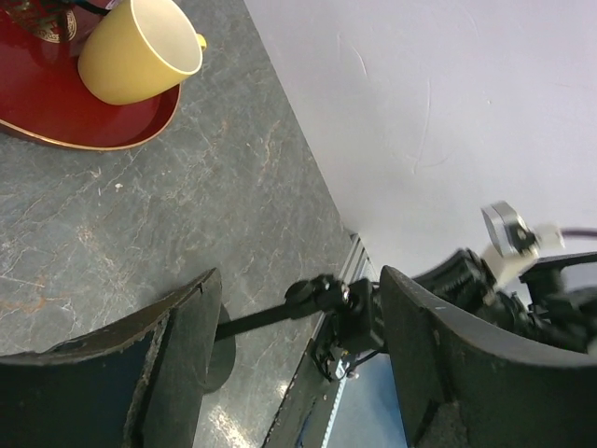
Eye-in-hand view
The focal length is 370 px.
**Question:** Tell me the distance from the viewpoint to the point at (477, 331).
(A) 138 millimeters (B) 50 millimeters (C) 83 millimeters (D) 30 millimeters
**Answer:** C

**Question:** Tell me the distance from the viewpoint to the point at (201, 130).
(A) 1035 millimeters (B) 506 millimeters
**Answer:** B

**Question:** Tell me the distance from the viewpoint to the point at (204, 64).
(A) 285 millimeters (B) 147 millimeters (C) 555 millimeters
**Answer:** C

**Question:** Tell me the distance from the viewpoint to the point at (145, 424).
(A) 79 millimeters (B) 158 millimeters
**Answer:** A

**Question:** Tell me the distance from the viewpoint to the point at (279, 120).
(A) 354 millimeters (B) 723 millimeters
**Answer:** B

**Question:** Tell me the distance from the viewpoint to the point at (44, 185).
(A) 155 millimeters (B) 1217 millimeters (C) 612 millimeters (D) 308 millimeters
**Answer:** D

